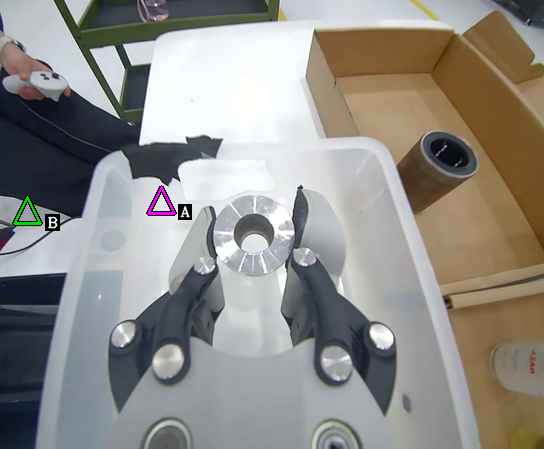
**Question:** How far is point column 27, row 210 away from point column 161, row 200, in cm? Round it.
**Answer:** About 115 centimeters

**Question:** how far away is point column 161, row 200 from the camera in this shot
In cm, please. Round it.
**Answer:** About 19 centimeters

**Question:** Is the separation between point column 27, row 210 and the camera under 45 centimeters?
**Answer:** No

